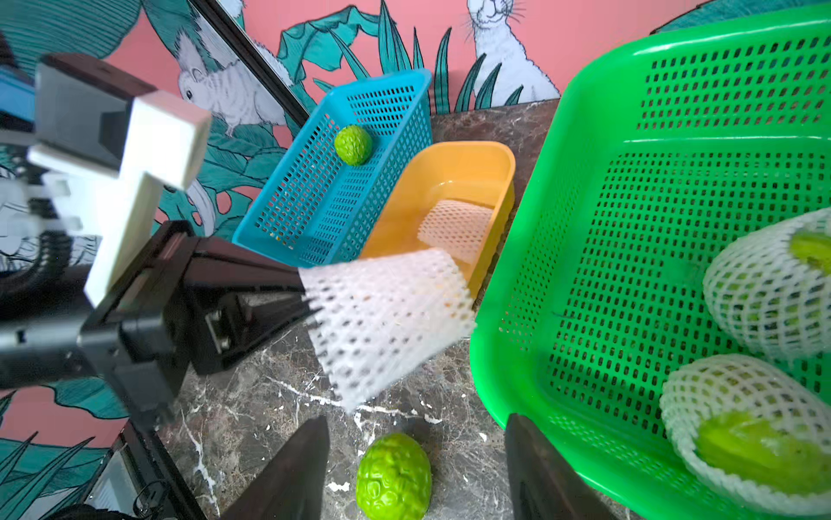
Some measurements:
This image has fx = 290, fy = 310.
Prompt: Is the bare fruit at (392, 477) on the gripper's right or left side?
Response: Going by the photo, left.

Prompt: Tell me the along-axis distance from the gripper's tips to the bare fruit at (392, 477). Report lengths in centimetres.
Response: 8.8 cm more.

